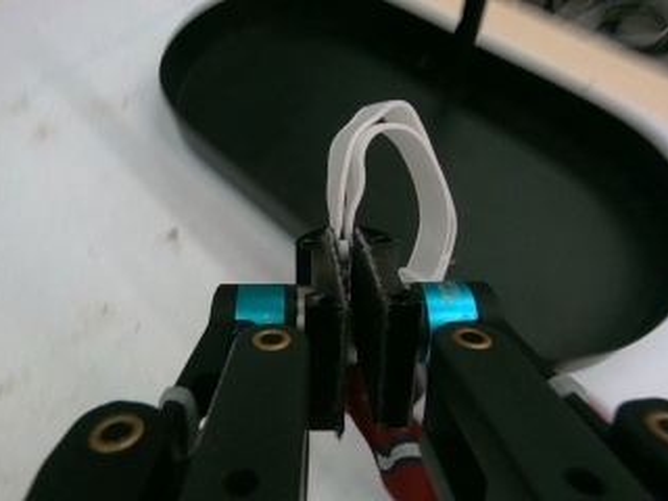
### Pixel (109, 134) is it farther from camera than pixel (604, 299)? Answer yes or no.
yes

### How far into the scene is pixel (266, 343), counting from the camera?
Its depth is about 0.07 m.

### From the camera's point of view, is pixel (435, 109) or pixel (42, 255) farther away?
pixel (435, 109)

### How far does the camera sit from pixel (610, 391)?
Maybe 0.19 m.

